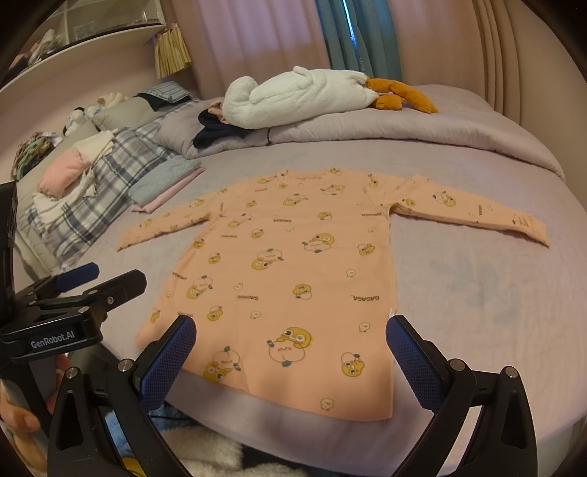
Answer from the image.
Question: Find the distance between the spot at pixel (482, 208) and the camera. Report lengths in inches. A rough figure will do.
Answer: 10 in

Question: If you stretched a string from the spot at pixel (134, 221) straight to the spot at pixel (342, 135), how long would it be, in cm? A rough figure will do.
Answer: 61 cm

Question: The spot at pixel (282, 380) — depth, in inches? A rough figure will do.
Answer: 7 in

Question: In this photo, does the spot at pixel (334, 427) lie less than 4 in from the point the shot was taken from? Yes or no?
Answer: No

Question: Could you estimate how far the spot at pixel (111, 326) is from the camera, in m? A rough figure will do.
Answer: 0.25 m

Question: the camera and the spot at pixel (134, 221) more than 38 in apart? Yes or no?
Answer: No

